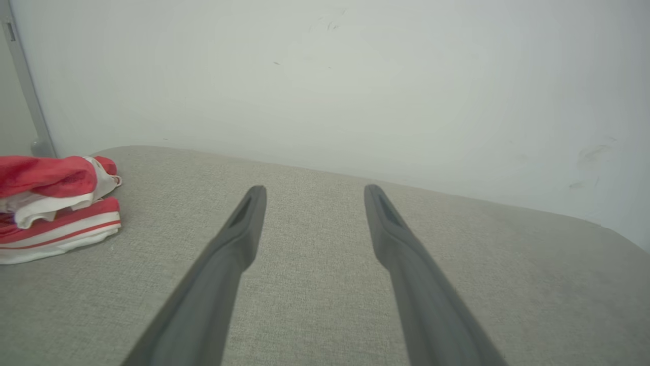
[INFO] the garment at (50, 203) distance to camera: 21 centimetres
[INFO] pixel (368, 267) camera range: 28 centimetres
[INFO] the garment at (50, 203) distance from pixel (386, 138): 58 centimetres
